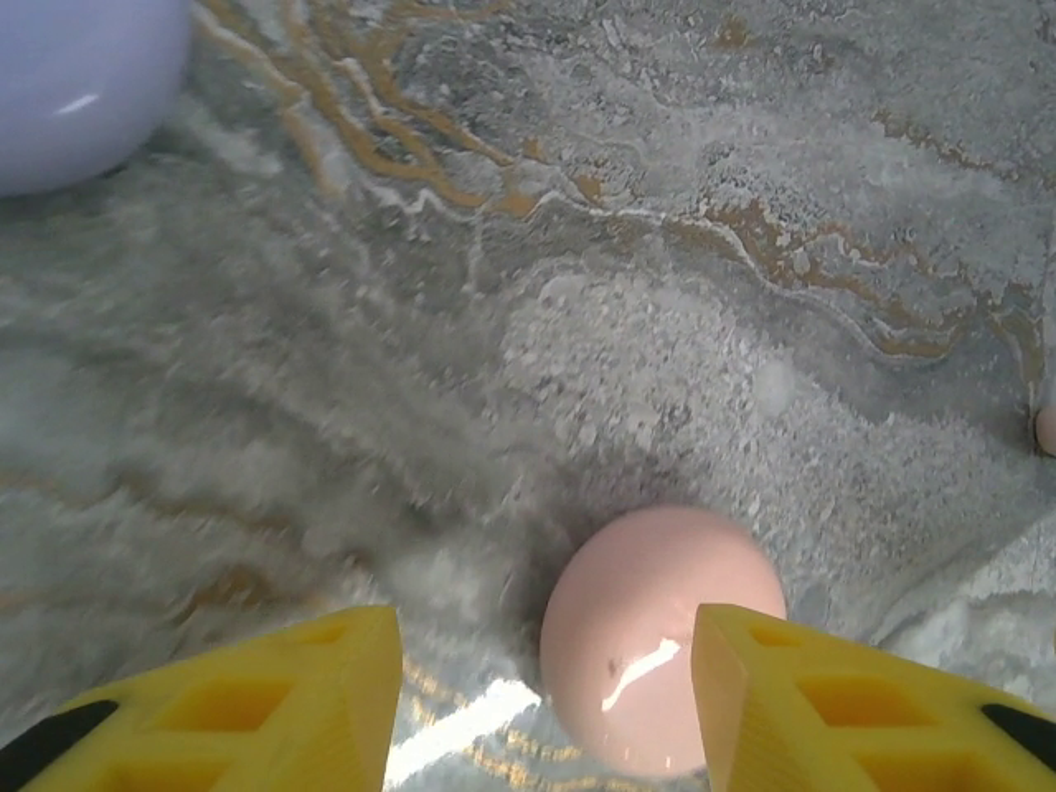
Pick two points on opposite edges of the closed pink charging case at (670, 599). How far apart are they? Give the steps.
Real size ≈ 4.7 cm
Opposite edges: (587, 752), (717, 514)
Size in pixels = √((717 - 587)² + (752 - 514)²) = 271 px
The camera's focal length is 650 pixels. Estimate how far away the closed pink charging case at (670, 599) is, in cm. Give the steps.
Depth = focal length · real size / size in pixels = 650 · 4.7 / 271 = 11.3 cm
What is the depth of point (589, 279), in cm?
12.3
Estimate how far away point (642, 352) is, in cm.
12.8
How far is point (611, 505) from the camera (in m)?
0.128
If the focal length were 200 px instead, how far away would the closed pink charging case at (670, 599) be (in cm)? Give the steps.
Depth = focal length · real size / size in pixels = 200 · 4.7 / 271 = 3.5 cm
